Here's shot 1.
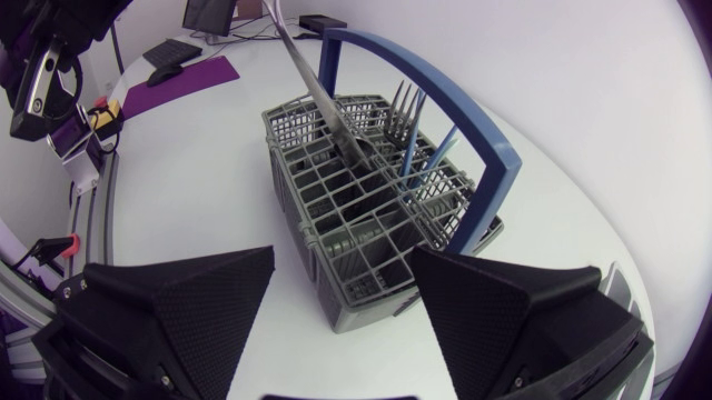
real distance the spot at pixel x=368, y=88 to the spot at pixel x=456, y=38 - 0.345 metres
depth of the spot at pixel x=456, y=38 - 0.610 metres
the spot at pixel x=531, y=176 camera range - 0.428 metres
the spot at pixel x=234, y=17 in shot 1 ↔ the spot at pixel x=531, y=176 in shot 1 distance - 2.264 metres
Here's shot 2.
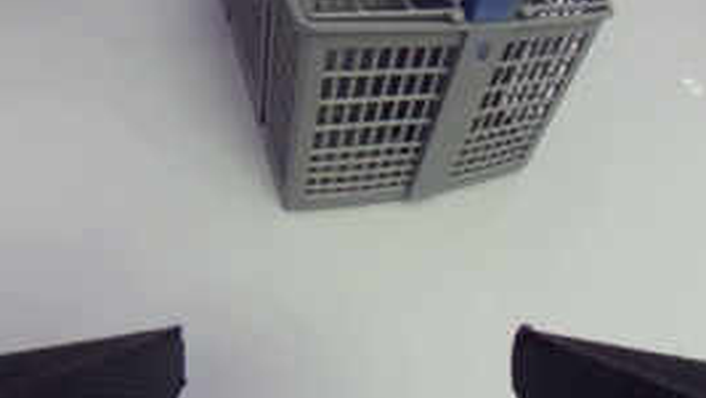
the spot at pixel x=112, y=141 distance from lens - 0.314 metres
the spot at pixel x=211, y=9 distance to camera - 0.397 metres
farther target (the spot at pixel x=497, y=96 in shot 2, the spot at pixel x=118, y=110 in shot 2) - the spot at pixel x=118, y=110 in shot 2
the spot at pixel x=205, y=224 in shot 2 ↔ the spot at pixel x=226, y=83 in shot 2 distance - 0.103 metres
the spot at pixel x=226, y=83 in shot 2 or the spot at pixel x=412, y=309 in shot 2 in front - the spot at pixel x=412, y=309 in shot 2
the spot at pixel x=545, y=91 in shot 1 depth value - 0.455 metres
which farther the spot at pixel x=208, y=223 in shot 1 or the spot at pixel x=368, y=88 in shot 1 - the spot at pixel x=368, y=88 in shot 1
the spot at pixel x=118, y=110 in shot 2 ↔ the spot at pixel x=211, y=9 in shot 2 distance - 0.112 metres
